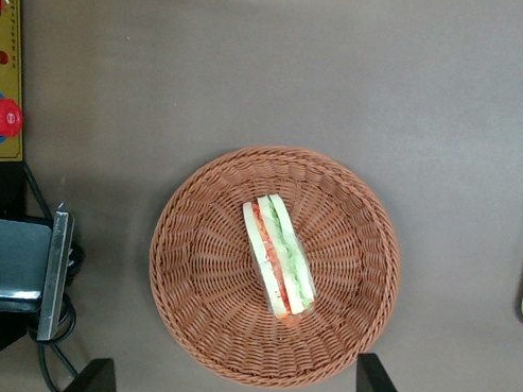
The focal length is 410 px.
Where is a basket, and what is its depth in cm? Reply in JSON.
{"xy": [206, 313], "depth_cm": 53.5}
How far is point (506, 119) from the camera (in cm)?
50.5
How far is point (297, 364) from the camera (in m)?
0.520
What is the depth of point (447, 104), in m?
0.503
